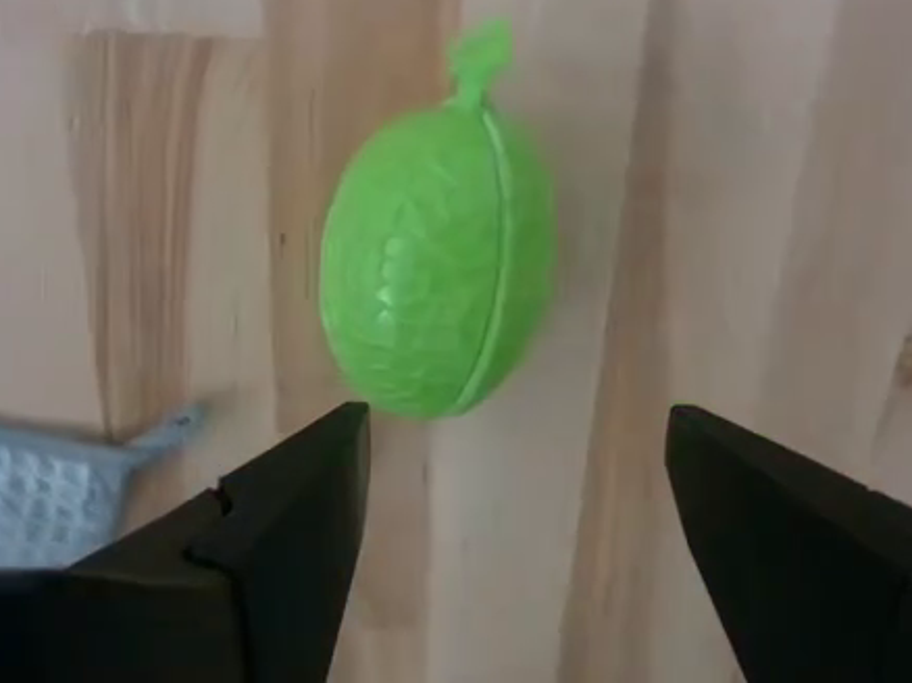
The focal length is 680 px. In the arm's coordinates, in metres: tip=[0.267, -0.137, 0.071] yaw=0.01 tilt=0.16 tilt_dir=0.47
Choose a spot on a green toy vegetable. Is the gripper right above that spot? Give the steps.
Green toy vegetable: pixel (438, 259)
Where the gripper would land: (470, 335)
Gap right in the image ≈ -0.007 m
Gap up in the image ≈ 0.018 m
Image right, in the arm's axes = (cos(yaw), sin(yaw)) = (cos(0.01), sin(0.01)) = (1.000, 0.010)
Image up, in the arm's axes = (-sin(yaw), cos(yaw)) = (-0.010, 1.000)
Move = gap right × image right + gap up × image up = -0.007 × (1.000, 0.010) + 0.018 × (-0.010, 1.000) = (-0.007, 0.018) m
Target = tip + move = (0.267, -0.137) + (-0.007, 0.018) = (0.260, -0.119) m
Length of the move = √((-0.007)² + 0.018²) = 0.019 m
Lined up (within 0.02 m)? 0.019 < 0.02, so yes
